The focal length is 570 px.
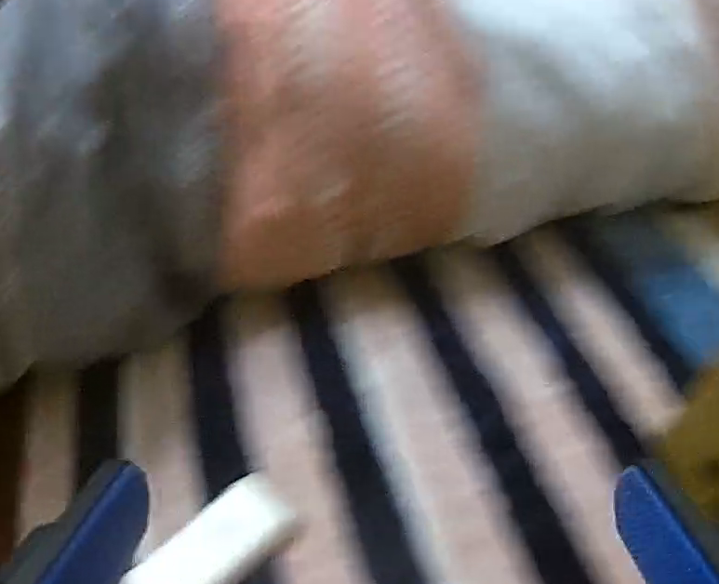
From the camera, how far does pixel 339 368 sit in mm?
323

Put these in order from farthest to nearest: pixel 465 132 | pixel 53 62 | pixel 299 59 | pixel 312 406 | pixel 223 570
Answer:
pixel 312 406 → pixel 465 132 → pixel 299 59 → pixel 223 570 → pixel 53 62

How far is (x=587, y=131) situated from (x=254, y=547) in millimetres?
266

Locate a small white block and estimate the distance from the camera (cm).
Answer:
(211,551), 23.2 cm

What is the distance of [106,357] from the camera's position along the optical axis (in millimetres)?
318

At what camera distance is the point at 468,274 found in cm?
37.6

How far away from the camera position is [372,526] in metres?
0.255

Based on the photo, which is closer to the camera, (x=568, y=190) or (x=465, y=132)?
(x=465, y=132)

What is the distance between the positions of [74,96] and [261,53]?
0.300 ft

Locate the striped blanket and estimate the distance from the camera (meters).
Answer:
(386, 415), 0.301 meters

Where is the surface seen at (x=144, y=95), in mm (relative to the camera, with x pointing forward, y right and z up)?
(244, -102, 92)

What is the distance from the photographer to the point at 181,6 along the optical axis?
239 mm

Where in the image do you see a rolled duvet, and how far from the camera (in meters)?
(200, 117), 0.260 meters

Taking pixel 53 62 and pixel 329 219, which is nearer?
pixel 53 62

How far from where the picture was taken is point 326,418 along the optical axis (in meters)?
0.300

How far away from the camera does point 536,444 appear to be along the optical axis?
283 mm

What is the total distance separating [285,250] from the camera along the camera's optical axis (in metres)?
0.309

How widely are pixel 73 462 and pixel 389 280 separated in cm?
22.7

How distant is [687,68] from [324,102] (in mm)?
208

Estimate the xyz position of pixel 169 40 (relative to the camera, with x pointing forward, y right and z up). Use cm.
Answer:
(24.0, -9.0, 11.8)
